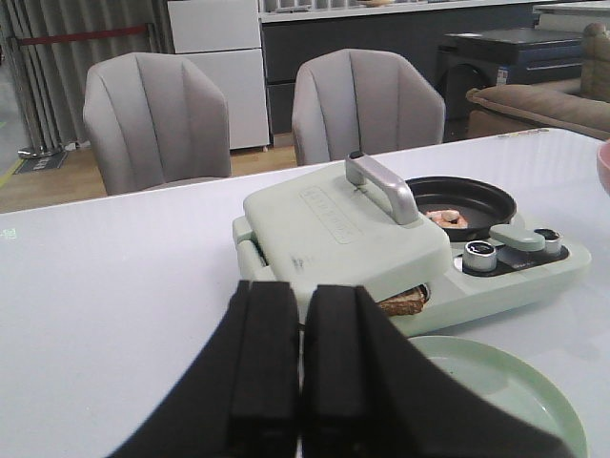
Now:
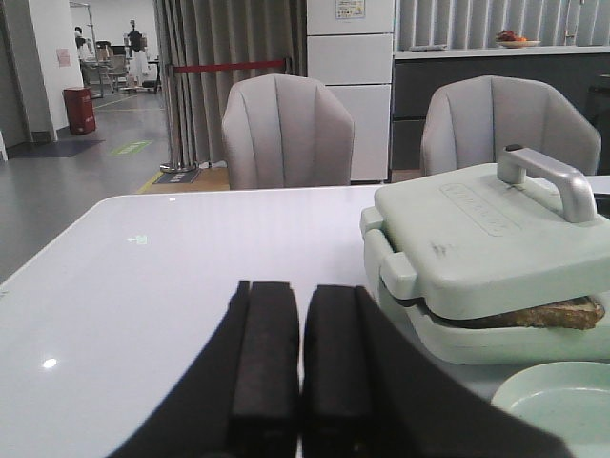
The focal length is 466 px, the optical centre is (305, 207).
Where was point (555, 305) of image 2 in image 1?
[391, 299]
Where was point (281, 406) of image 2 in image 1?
on the gripper
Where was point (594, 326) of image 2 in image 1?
[421, 310]
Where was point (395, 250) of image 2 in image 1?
[264, 262]
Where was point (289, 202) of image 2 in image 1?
[165, 205]
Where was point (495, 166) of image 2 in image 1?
[344, 166]
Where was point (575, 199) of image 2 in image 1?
[401, 205]
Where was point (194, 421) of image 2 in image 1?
on the gripper
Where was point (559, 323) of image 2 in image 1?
[395, 313]
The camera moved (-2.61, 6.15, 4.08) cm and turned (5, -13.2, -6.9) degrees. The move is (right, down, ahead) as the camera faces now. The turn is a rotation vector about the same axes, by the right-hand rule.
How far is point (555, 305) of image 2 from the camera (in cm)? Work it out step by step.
Same point in image 1: (391, 299)
Lens distortion: small
Without the rotation = (391, 299) rotated by (-5, 13.2, 6.9) degrees = (497, 368)
Disparity in y = 368 - 305 = 63 px
Pixels from centre = 368 - 207 = 161 px
Depth = (focal length * move down - pixels from centre * move ahead) / disparity = (466 * 6.15 - 161 * 4.08) / 63 = (2865.9 - 656.88) / 63 = 2209.02 / 63 = 35.1 cm
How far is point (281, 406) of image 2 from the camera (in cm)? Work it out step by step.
Same point in image 1: it moves with the camera, so can't triangulate
Depth by eye: about 7.4 cm
